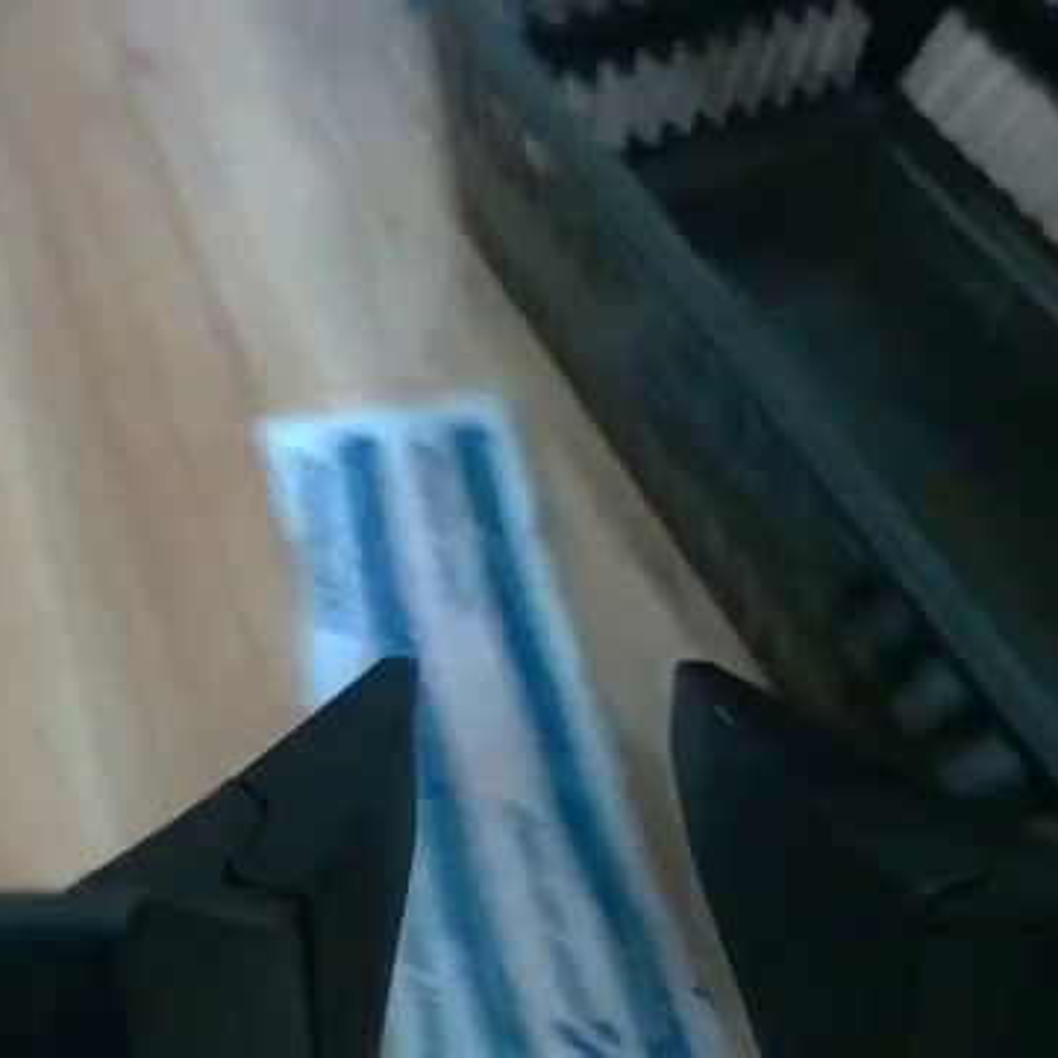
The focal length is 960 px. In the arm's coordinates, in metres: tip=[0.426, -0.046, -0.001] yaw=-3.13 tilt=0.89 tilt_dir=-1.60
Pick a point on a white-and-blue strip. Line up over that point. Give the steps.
White-and-blue strip: at (430, 615)
Spot straight below the gripper: (541, 724)
Gap right in the image ≈ -0.014 m
Gap up in the image ≈ 0.014 m
Image right, in the arm's axes = (cos(yaw), sin(yaw)) = (cos(-3.13), sin(-3.13)) = (-1.000, -0.012)
Image up, in the arm's axes = (-sin(yaw), cos(yaw)) = (0.012, -1.000)
Move = gap right × image right + gap up × image up = -0.014 × (-1.000, -0.012) + 0.014 × (0.012, -1.000) = (0.014, -0.014) m
New position = tip + move = (0.426, -0.046) + (0.014, -0.014) = (0.440, -0.060) m
Length of the move = √(0.014² + (-0.014)²) = 0.01980 m
Lined up before the move (within 0.02 m)? 0.01980 < 0.02, so yes
